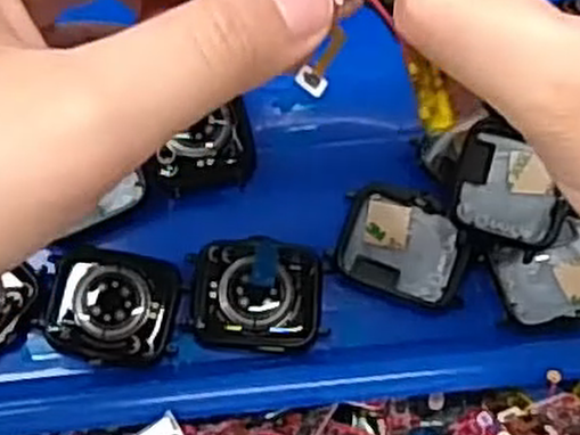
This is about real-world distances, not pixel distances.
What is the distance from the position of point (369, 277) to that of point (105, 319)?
90 millimetres

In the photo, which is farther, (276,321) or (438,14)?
(276,321)

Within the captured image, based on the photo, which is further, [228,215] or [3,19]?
[228,215]

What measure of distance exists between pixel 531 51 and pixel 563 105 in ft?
0.037

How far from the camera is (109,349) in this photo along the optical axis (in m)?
0.291

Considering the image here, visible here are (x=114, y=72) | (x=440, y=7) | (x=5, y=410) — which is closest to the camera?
(x=114, y=72)

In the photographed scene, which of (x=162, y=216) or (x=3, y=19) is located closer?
(x=3, y=19)

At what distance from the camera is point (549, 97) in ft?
0.551

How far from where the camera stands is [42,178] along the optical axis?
138 millimetres

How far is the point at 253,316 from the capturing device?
0.297 meters

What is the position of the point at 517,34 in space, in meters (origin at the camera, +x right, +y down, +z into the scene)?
(0.041, -0.033, 0.166)

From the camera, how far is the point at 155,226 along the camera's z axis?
306 mm

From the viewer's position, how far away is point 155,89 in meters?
0.144

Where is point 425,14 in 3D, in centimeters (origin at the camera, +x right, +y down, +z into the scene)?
(2.5, -3.7, 16.7)

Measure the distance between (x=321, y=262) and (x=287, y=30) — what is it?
152 mm

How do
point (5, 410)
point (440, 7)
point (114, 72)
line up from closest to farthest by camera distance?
point (114, 72), point (440, 7), point (5, 410)

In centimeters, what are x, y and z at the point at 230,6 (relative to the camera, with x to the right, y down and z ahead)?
(-1.0, -3.6, 15.5)

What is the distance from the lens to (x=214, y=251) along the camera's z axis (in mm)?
302

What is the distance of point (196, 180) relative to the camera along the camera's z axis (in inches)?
12.23

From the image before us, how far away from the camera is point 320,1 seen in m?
0.167

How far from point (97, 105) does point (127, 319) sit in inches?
6.45

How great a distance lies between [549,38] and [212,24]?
0.199ft

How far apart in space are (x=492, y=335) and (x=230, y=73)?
7.17 inches
